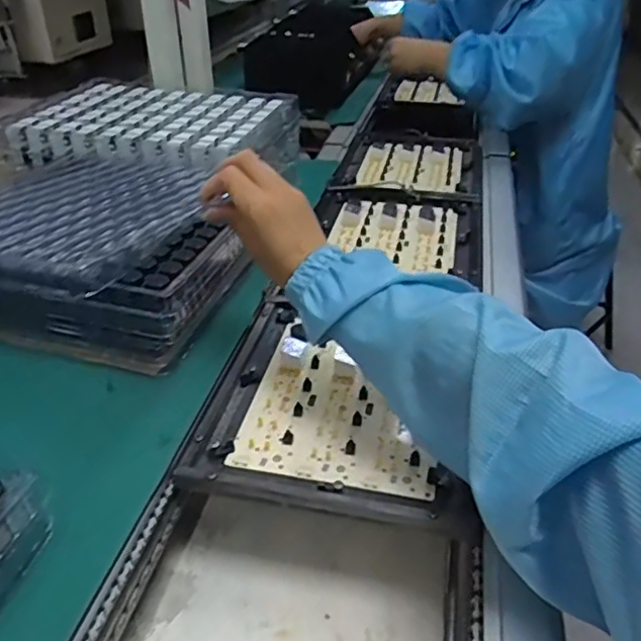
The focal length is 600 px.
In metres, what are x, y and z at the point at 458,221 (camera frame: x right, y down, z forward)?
(0.194, -0.139, 0.847)

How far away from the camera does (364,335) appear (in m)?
0.428

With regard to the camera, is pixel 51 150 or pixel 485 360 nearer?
pixel 485 360

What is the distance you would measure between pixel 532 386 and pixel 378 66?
1287 mm

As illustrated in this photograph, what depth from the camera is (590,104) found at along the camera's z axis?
1.152m

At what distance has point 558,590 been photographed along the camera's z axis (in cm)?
33.9

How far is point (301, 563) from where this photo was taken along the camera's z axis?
53.2 cm

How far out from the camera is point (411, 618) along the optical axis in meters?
0.481

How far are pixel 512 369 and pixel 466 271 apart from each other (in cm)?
39.7

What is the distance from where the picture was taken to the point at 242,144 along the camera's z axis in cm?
79.9

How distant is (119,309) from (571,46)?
3.146ft

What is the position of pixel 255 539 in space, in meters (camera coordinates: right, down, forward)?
(-0.060, 0.200, 0.550)

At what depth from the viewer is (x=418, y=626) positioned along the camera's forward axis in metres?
0.476

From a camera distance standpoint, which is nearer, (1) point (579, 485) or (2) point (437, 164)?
(1) point (579, 485)

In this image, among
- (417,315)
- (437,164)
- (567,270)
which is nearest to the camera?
(417,315)

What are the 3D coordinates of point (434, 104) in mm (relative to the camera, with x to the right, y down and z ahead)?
(260, -493, 1373)

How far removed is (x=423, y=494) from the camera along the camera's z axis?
0.463 metres

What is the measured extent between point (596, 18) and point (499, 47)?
20.0 centimetres

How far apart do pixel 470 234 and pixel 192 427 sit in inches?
18.81

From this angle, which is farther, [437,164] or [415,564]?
[437,164]

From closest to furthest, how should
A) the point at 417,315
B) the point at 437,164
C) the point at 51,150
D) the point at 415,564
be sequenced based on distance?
the point at 417,315 < the point at 415,564 < the point at 51,150 < the point at 437,164

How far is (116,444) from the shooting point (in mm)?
490

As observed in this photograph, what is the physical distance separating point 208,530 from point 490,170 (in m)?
0.746
